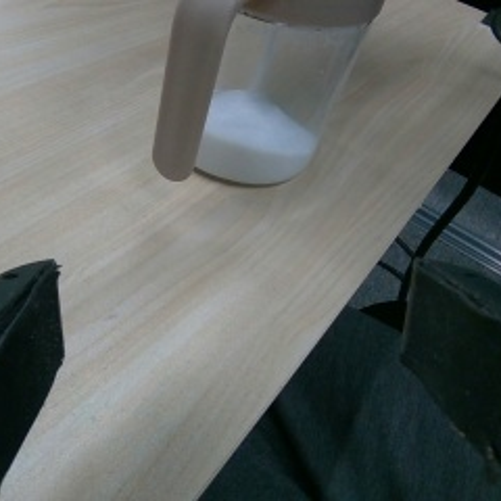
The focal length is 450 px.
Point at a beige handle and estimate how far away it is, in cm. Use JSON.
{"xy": [193, 32], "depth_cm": 13.5}
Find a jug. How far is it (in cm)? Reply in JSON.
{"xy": [251, 88], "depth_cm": 17.3}
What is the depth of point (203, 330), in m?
0.158
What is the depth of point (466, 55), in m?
0.362
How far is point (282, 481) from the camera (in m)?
0.240
